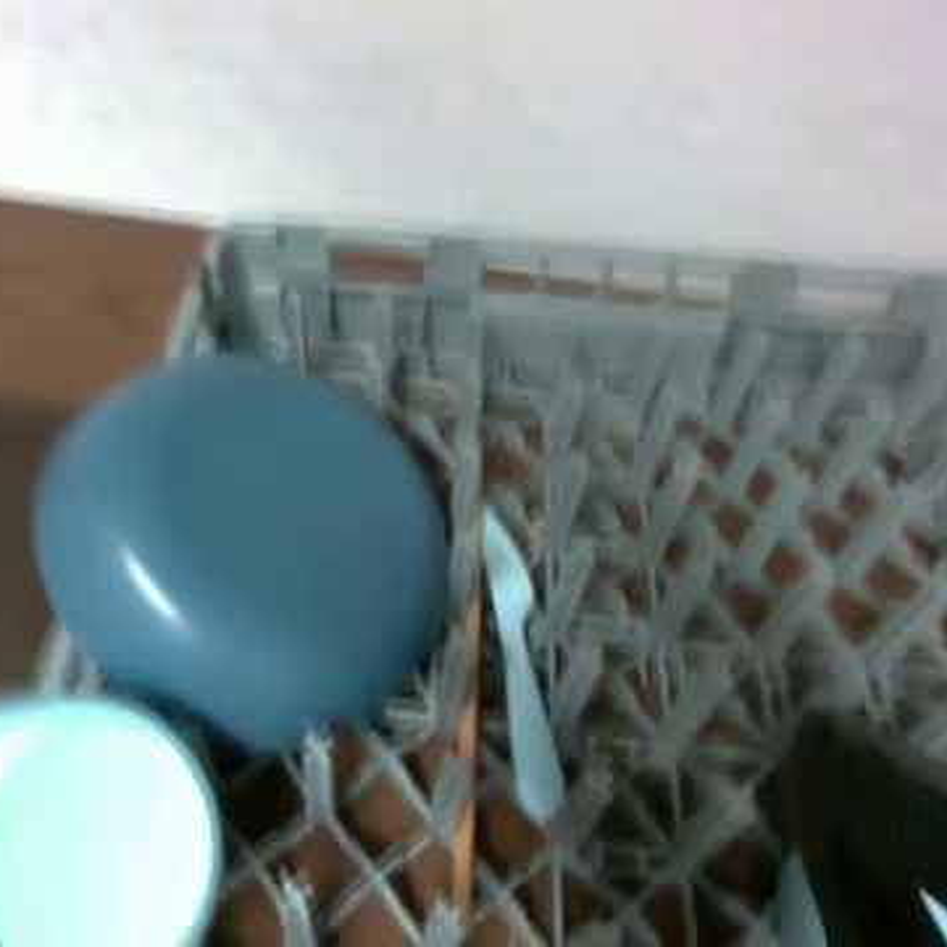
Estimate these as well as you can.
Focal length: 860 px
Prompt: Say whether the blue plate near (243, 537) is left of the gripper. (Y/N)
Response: Y

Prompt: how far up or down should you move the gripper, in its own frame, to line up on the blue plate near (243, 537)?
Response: down 10.5 cm

